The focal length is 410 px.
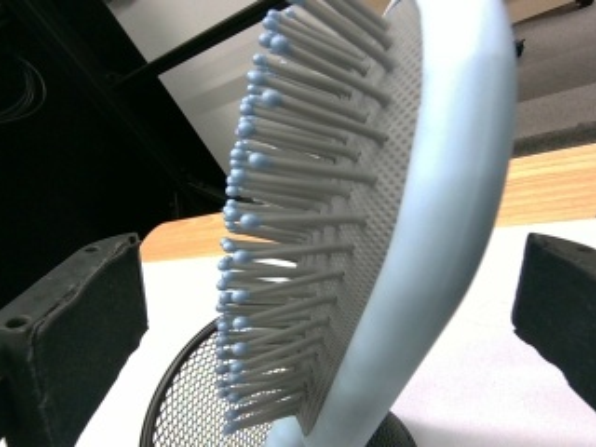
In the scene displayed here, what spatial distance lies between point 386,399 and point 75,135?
148.9 cm

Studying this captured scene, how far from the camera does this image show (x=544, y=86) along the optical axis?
134.3cm

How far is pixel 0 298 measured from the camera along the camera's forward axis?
1151 mm

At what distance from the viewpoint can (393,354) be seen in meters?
0.063

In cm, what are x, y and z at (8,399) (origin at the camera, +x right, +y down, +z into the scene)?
(-4.2, 2.6, 5.8)

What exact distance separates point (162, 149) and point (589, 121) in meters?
1.322

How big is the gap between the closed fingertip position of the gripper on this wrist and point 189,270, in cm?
33.7

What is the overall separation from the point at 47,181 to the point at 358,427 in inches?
56.67

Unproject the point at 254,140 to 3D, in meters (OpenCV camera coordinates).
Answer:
(-0.007, -0.013, 0.062)

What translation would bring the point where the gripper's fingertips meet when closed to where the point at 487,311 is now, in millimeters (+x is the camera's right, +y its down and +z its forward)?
(101, 44, 119)

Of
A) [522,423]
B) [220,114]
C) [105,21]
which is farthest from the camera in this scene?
[220,114]

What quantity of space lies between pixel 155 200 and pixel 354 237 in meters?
1.568

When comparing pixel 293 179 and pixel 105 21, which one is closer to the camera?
pixel 293 179

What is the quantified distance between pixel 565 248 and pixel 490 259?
0.185 m

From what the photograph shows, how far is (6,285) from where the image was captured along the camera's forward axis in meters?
1.165

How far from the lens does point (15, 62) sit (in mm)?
1198

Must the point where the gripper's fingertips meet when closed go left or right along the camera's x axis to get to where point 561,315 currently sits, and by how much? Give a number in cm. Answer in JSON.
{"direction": "right", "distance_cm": 4.5}

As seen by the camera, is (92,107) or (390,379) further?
(92,107)

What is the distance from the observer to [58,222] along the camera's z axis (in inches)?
50.47

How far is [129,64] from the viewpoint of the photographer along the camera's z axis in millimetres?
1235

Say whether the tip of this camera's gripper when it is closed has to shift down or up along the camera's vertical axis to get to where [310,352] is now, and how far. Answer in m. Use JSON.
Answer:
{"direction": "down", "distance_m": 0.019}

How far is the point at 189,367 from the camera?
0.584 feet

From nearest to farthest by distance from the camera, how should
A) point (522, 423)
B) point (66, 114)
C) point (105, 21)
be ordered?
1. point (522, 423)
2. point (105, 21)
3. point (66, 114)

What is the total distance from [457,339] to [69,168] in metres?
1.388

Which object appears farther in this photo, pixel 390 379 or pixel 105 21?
pixel 105 21

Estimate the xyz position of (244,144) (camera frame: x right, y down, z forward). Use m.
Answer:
(-0.008, -0.012, 0.062)

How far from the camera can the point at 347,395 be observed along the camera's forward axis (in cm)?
7.5
